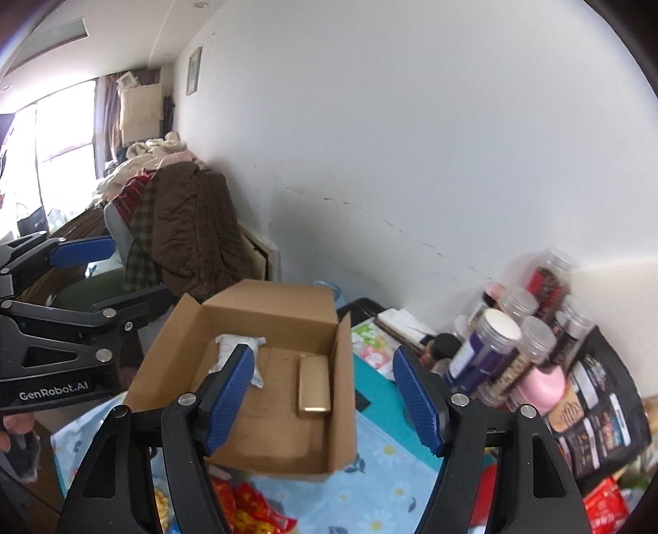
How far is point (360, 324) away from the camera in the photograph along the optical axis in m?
0.554

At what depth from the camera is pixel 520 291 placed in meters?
0.289

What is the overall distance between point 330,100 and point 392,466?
78.9cm

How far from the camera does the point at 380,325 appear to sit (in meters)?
0.546

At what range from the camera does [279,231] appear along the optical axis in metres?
0.908

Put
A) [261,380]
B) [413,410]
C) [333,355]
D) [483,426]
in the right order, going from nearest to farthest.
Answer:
[483,426], [413,410], [261,380], [333,355]

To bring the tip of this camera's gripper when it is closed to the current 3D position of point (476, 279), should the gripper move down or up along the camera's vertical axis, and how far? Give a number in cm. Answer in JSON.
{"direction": "up", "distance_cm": 3.8}

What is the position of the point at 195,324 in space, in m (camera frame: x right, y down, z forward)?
(-0.208, 0.071, 0.372)

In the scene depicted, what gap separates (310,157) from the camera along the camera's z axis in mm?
665

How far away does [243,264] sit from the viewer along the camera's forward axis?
0.927m

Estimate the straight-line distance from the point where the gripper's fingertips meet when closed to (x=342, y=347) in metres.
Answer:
0.230

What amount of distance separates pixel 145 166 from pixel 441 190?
182.5 cm

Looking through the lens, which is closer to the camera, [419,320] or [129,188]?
[419,320]

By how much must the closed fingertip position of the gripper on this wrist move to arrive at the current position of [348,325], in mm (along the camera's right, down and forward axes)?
(34, 26, 225)

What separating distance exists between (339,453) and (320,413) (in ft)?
0.317

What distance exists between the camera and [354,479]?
0.896 feet

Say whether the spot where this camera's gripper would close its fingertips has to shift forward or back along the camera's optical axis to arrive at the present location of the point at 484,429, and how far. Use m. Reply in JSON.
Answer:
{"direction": "back", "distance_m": 0.071}

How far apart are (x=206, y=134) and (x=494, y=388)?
1.734 m

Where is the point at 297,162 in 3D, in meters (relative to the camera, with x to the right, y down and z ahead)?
(-0.079, -0.362, 0.713)

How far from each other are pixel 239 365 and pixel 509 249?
0.450 m

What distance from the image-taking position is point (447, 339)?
392 mm

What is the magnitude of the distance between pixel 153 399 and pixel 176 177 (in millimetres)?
706

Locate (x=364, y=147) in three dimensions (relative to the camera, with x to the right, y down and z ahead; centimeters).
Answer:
(9.4, -30.8, 52.2)

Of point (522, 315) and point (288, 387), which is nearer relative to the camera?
point (522, 315)

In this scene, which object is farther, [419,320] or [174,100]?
[174,100]

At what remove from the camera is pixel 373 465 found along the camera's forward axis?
29.3cm

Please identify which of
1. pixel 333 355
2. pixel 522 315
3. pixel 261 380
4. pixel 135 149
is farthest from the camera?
pixel 135 149
